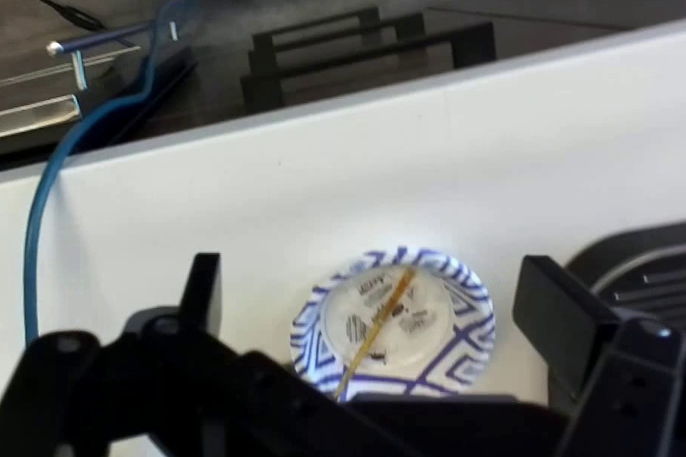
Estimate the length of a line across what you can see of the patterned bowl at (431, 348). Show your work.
Actual size ≈ 14.4 cm
Edges: (291, 327), (494, 317)
Apparent size = √((494 - 291)² + (327 - 317)²) = 203 px
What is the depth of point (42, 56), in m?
1.141
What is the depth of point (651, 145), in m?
0.379
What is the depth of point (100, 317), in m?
0.428
